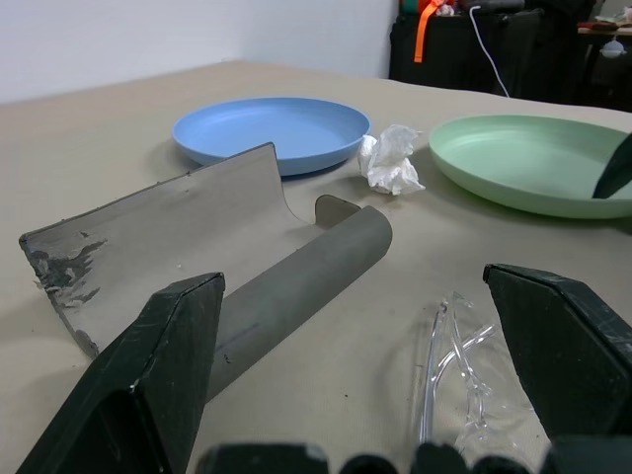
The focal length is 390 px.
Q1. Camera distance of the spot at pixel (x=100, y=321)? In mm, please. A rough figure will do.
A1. 188

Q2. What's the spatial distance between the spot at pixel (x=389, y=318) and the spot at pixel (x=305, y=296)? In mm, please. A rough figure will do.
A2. 45

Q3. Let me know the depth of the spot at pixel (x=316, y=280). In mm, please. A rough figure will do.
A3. 191

